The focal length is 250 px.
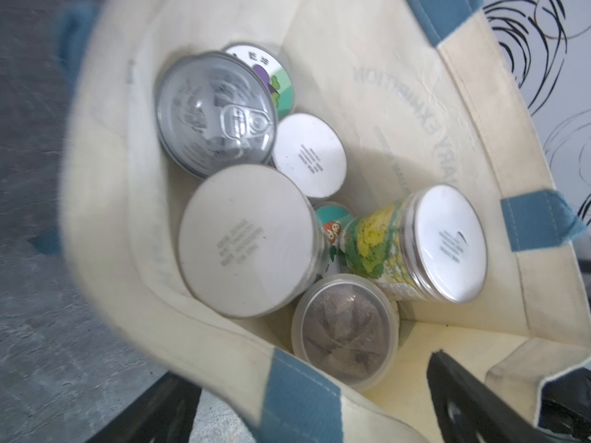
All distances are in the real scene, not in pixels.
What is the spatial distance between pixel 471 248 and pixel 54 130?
0.379m

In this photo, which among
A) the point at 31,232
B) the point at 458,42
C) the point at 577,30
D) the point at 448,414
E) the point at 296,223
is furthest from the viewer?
the point at 577,30

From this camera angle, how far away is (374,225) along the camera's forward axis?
20.0 centimetres

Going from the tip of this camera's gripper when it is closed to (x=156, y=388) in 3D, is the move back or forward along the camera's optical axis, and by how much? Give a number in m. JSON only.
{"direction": "back", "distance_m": 0.017}

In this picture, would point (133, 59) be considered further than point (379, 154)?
No

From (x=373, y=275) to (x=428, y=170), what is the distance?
10.3 centimetres

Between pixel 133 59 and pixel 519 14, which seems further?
pixel 519 14

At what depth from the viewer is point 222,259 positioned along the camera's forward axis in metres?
0.143

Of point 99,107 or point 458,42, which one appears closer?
point 99,107

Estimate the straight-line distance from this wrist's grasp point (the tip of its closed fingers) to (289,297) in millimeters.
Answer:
45

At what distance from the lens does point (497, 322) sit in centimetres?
18.0

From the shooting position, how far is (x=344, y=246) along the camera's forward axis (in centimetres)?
23.2

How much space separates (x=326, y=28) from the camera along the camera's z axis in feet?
0.709

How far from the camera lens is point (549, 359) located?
0.139m

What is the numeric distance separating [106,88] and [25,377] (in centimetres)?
25.0

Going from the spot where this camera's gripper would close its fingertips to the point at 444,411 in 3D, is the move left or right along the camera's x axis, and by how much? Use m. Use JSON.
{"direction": "right", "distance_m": 0.043}

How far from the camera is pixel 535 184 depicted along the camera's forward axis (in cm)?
16.1

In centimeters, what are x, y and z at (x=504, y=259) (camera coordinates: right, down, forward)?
(15.9, 2.7, 17.7)

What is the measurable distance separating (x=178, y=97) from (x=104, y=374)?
0.231 m

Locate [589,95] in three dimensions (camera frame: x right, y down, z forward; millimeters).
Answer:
(577, -233, 445)

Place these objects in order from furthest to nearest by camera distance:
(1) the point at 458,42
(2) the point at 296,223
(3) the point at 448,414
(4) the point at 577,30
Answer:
(4) the point at 577,30 > (1) the point at 458,42 > (2) the point at 296,223 > (3) the point at 448,414

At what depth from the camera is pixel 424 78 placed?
0.187 m

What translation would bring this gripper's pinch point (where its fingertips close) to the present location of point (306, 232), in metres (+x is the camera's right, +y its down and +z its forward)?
(0.000, -0.045, 0.047)

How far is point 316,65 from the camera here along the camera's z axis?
0.243 meters

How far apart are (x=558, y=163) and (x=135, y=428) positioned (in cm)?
77.3

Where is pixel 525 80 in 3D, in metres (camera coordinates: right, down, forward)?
(0.523, -0.300, 0.526)

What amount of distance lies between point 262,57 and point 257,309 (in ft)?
0.708
